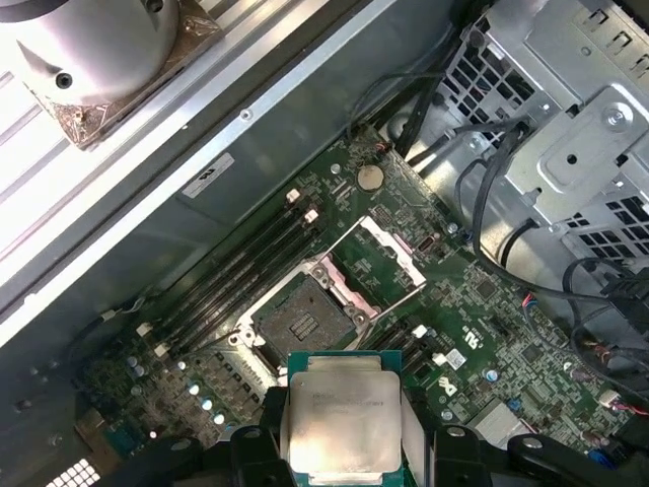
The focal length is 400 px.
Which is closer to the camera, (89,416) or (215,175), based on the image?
(215,175)

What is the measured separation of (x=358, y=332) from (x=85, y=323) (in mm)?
184

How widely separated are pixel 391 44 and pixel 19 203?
329 mm

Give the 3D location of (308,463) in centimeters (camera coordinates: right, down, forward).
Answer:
(-0.5, 8.1, 15.2)

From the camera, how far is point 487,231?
323 millimetres

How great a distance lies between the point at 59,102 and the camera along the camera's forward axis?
1.074 feet

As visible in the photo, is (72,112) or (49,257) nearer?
(49,257)

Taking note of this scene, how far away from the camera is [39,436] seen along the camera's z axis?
227mm

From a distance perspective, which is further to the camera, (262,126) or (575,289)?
(575,289)

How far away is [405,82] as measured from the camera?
1.057 ft

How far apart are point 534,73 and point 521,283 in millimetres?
145

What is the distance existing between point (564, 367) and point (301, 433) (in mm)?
243

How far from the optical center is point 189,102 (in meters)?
0.344

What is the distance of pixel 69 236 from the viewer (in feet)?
0.533

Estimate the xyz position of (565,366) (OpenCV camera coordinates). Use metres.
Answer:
(0.184, 0.090, 0.301)

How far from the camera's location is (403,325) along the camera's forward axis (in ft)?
0.952

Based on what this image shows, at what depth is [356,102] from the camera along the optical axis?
0.917 ft
